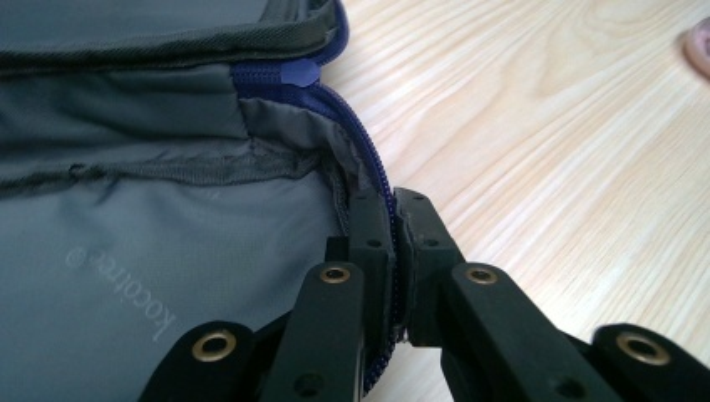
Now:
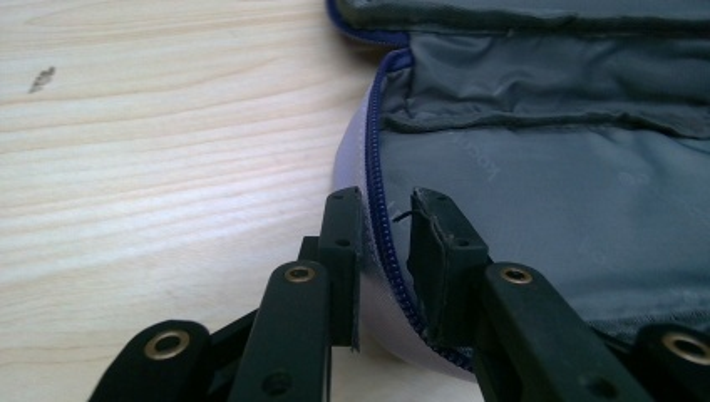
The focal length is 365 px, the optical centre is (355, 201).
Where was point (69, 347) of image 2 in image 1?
out of view
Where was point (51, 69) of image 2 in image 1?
out of view
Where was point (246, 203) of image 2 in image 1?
out of view
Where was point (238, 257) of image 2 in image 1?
out of view
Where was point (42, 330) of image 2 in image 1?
out of view
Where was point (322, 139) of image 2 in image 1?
out of view
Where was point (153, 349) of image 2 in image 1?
on the gripper
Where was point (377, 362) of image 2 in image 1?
out of view
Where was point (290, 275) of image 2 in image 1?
on the gripper
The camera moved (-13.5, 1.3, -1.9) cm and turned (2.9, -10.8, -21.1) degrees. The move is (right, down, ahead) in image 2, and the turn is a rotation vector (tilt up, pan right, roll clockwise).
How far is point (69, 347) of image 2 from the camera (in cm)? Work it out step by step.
Same point in image 1: out of view, so can't triangulate
Depth by eye ≈ 11.3 cm
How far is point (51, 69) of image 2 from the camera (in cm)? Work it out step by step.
Same point in image 1: out of view, so can't triangulate
Depth by eye ≈ 16.2 cm
